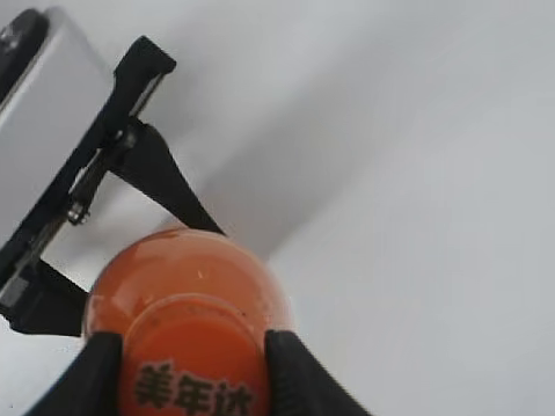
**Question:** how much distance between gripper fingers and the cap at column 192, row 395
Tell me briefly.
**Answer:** Estimated at 1.9 centimetres.

